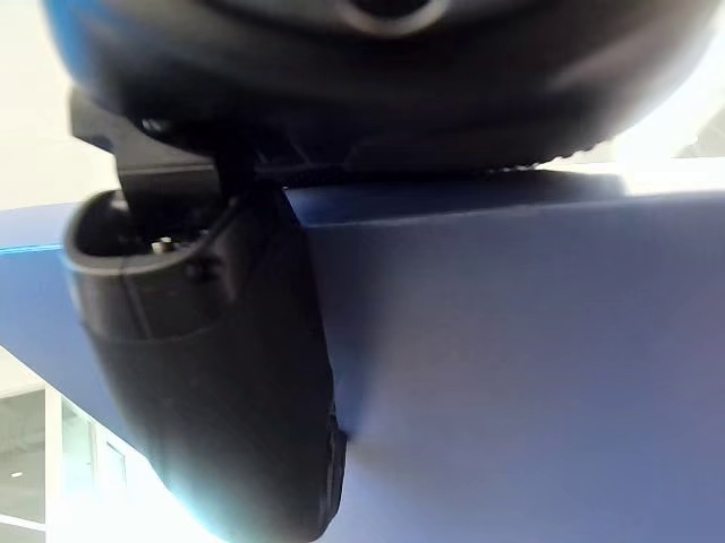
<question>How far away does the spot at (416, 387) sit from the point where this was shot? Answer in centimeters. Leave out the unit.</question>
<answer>8.4</answer>
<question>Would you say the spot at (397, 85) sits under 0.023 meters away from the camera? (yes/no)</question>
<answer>no</answer>
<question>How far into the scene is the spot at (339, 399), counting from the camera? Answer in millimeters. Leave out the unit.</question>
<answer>88</answer>
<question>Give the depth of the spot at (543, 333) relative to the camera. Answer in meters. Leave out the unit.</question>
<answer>0.073</answer>
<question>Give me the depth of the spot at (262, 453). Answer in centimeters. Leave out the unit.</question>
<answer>6.0</answer>
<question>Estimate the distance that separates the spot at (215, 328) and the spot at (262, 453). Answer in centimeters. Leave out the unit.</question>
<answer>2.6</answer>
